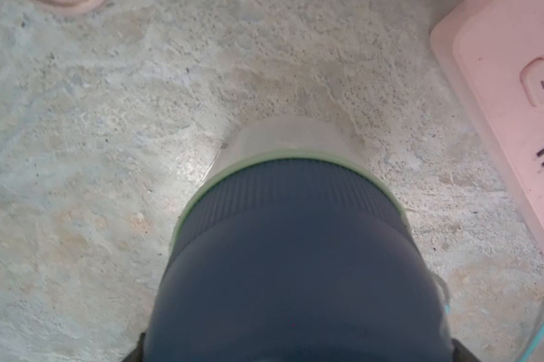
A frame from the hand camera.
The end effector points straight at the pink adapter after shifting eight centimetres to the right and seven centimetres up.
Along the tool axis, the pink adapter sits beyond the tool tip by six centimetres.
